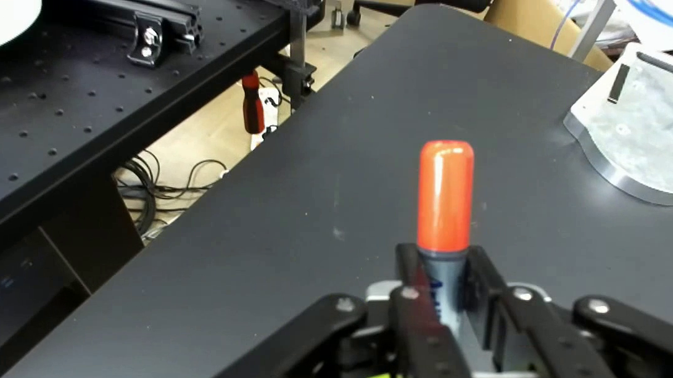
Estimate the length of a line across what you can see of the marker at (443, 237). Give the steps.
Real size ~ 1.8 cm
Opposite edges: (417, 236), (468, 239)
Size in pixels = sqrt((468 - 417)**2 + (239 - 236)**2) = 51 px
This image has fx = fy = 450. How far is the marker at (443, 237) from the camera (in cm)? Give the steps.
Depth = focal length * real size / size in pixels = 450 * 1.8 / 51 = 15.9 cm
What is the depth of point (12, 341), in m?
0.436
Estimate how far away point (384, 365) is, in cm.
12.3
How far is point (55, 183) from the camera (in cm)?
32.5
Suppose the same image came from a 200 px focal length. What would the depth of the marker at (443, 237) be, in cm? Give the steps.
Depth = focal length * real size / size in pixels = 200 * 1.8 / 51 = 7.1 cm
